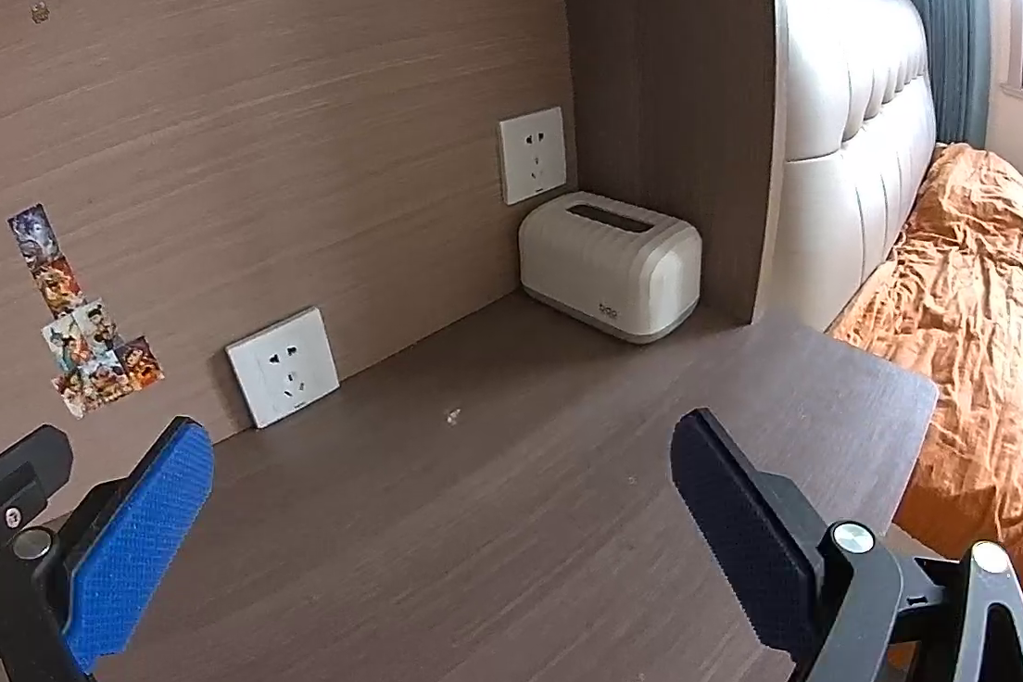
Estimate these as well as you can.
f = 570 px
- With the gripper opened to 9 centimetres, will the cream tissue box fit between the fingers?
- no
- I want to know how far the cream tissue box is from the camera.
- roughly 49.1 centimetres
